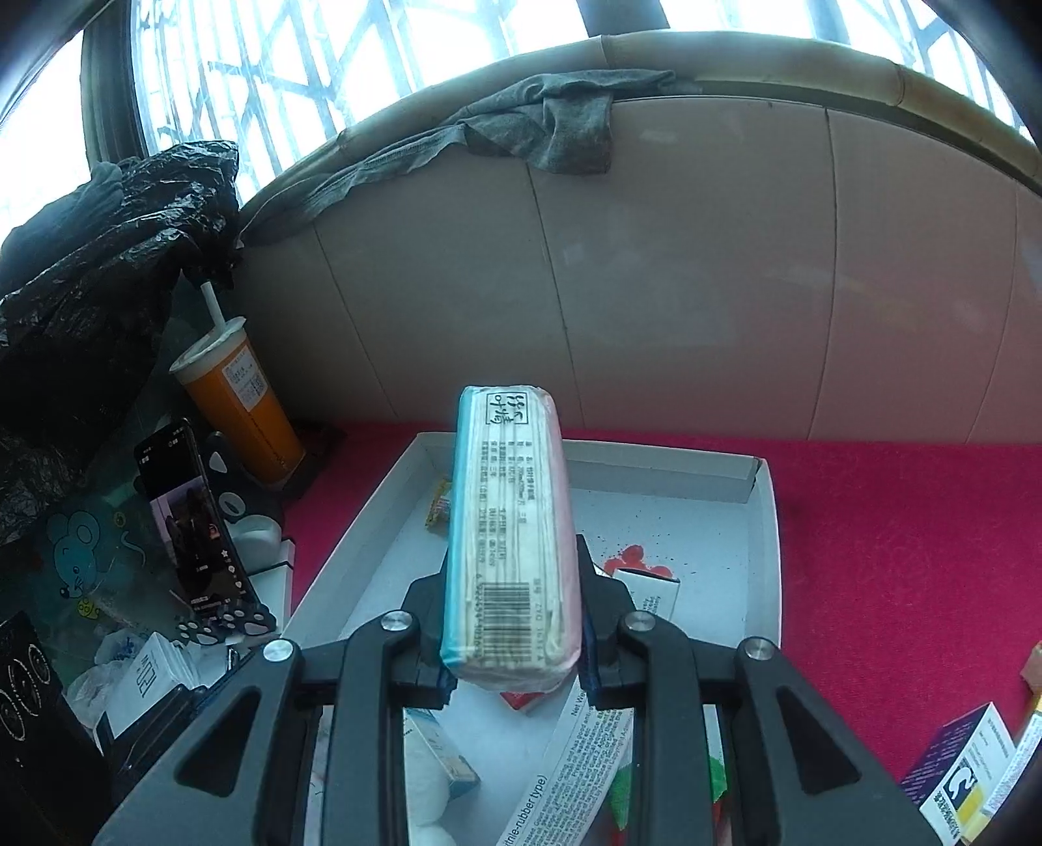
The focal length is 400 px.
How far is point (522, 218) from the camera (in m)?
0.238
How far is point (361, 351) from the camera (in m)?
0.364
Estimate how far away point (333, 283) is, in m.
0.318
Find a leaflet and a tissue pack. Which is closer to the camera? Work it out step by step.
Leaflet: pixel (572, 768), depth ~ 10.9 cm
Tissue pack: pixel (508, 535), depth ~ 8.2 cm
Comparison: 8.2 < 10.9
Closer to the camera: tissue pack
